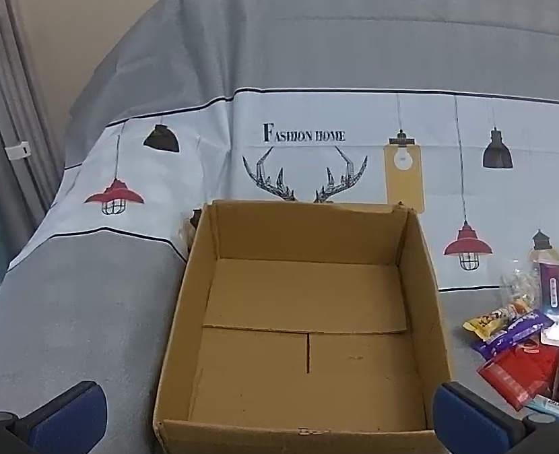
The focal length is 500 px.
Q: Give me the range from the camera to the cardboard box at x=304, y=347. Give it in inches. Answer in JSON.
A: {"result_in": 23.8}
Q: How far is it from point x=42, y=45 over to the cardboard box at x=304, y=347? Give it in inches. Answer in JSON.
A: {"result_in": 36.6}
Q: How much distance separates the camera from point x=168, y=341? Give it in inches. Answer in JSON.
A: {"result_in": 19.0}
